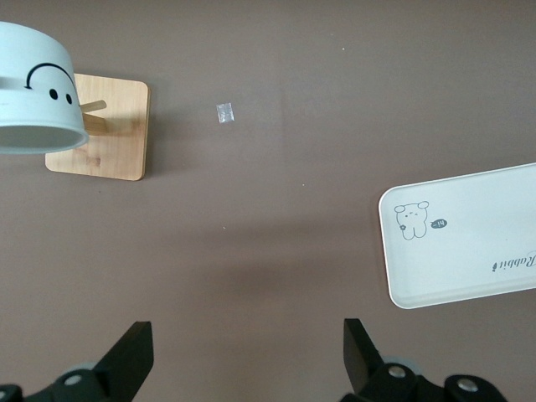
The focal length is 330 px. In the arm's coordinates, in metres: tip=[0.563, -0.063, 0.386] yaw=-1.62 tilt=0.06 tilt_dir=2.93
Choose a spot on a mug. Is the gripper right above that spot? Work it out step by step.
Mug: at (38, 93)
Going straight down, the gripper lands at: (267, 206)
Offset right in the image ≈ -0.177 m
Offset up in the image ≈ 0.139 m
Image right, in the arm's axes = (cos(yaw), sin(yaw)) = (cos(-1.62), sin(-1.62)) = (-0.049, -0.999)
Image up, in the arm's axes = (-sin(yaw), cos(yaw)) = (0.999, -0.049)
Move = offset right × image right + offset up × image up = -0.177 × (-0.049, -0.999) + 0.139 × (0.999, -0.049) = (0.148, 0.170) m
Target = tip + move = (0.563, -0.063) + (0.148, 0.170) = (0.711, 0.107) m
Distance to move = √(0.148² + 0.170²) = 0.225 m
Lined up (within 0.02 m)? 0.225 ≥ 0.02, so no
